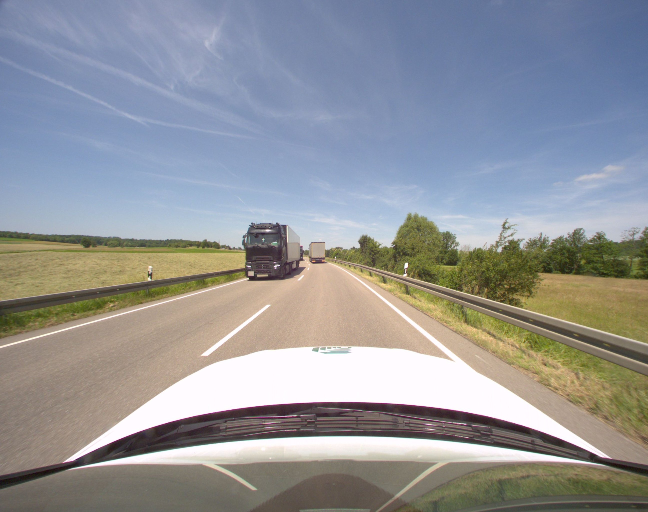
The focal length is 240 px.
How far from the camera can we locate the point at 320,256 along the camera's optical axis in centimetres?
4430

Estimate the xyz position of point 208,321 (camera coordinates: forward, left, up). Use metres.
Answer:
(5.93, 2.93, -1.61)

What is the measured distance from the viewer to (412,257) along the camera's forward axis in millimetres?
22195

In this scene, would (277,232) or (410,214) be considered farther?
(410,214)

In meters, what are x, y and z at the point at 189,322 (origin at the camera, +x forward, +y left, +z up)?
(5.79, 3.33, -1.61)

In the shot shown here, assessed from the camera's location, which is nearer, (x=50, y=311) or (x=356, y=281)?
(x=50, y=311)

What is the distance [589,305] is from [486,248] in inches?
639

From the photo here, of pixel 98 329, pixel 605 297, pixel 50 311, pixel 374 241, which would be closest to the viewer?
pixel 98 329

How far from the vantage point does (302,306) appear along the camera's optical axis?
7514mm

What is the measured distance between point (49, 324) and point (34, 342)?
1.47 m

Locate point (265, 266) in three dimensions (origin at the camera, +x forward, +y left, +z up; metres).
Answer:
(16.93, 4.42, -0.80)

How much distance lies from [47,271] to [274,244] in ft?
119

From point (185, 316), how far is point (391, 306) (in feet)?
19.0

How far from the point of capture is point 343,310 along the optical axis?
22.1 feet

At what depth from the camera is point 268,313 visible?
21.5ft

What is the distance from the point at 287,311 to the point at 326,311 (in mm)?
1076

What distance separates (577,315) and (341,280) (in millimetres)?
15213

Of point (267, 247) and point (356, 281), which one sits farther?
point (267, 247)

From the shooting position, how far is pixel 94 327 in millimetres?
5524

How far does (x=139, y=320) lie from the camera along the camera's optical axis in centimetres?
599

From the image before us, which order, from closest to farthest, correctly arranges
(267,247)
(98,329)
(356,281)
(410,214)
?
(98,329) → (356,281) → (267,247) → (410,214)

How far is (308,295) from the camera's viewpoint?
9.43 metres

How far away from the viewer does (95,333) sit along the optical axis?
4959mm
